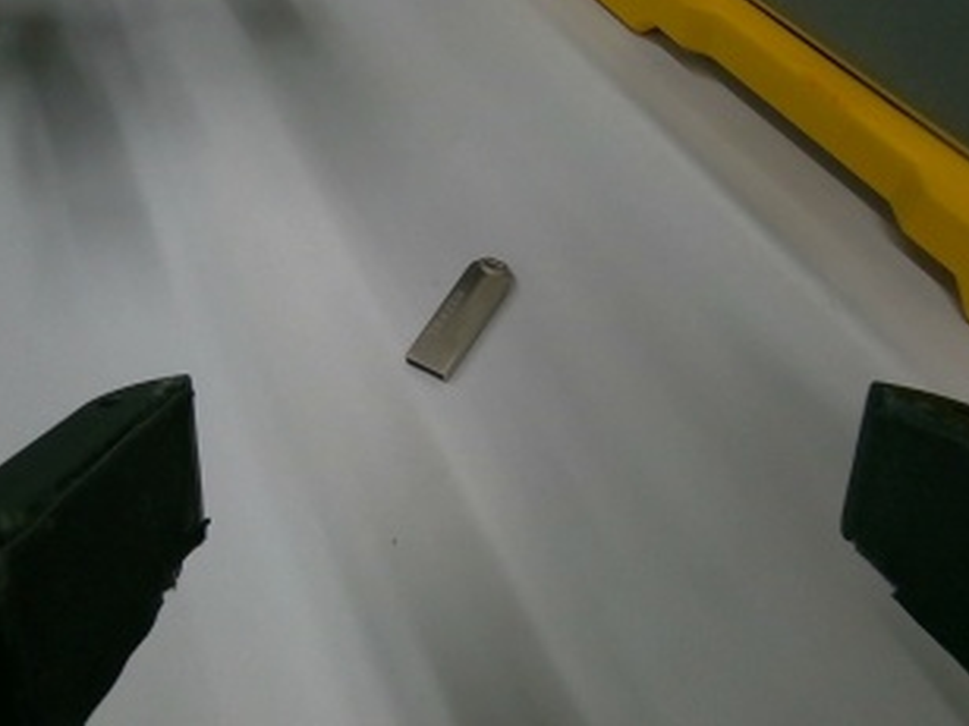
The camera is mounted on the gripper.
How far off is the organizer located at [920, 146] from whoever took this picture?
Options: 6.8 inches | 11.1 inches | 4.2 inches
6.8 inches

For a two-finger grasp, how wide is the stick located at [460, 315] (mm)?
14 millimetres

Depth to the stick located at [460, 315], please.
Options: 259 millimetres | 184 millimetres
184 millimetres

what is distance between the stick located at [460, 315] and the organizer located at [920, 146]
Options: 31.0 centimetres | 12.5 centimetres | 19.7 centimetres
12.5 centimetres

